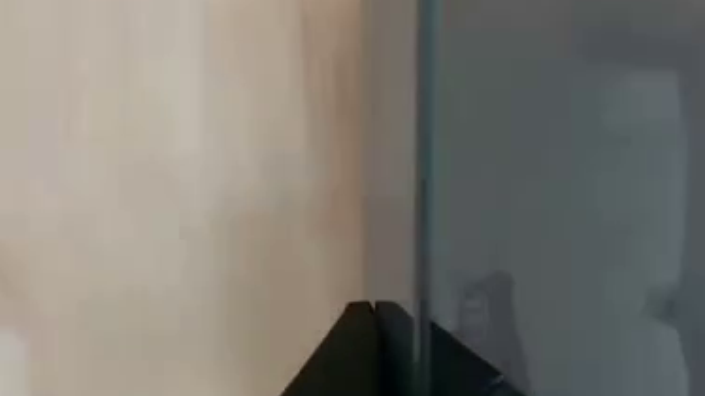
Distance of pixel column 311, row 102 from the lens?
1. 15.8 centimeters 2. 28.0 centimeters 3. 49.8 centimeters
1
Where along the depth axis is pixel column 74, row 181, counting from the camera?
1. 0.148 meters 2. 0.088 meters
1
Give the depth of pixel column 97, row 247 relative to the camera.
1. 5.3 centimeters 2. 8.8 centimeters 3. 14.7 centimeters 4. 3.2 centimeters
3
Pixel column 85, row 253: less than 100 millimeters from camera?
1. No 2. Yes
1
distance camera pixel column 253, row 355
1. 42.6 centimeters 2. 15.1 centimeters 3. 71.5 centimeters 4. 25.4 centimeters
2
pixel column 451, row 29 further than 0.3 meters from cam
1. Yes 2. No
2
